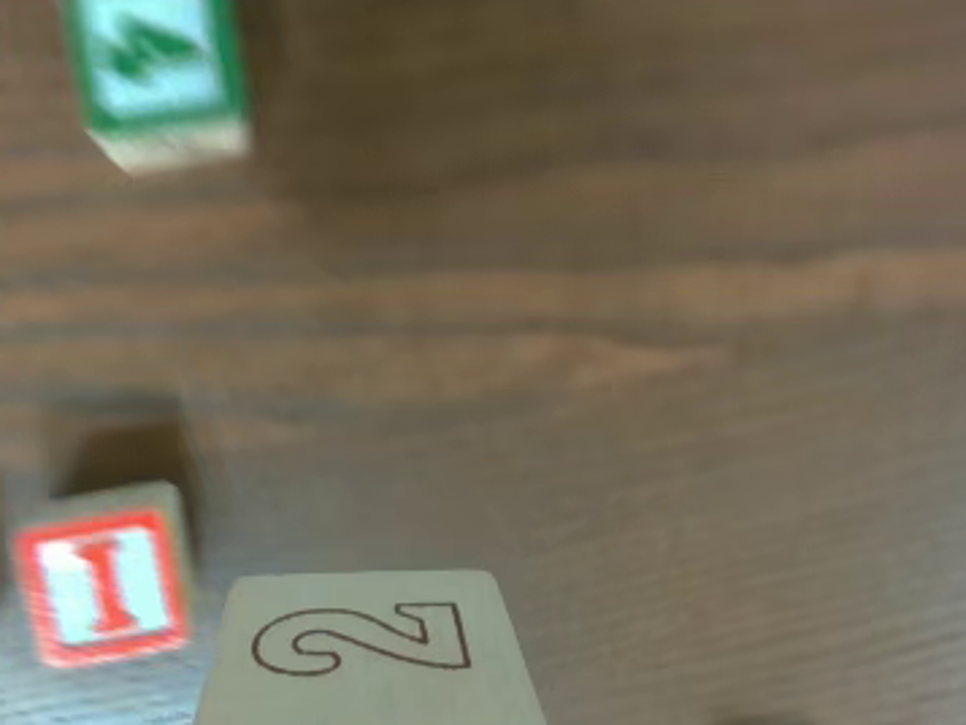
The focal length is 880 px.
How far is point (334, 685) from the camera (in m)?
0.080
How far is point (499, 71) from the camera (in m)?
0.201
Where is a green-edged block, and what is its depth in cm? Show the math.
Pixel: (150, 25)
Endpoints: (76, 78), (237, 53)
Apparent span = √((237 − 76)² + (78 − 53)²) = 163 px
True span ≈ 3.0 cm
Depth = focal length × true span ÷ apparent span = 880 × 3.0 ÷ 163 = 16.2 cm
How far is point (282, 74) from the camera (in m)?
0.196
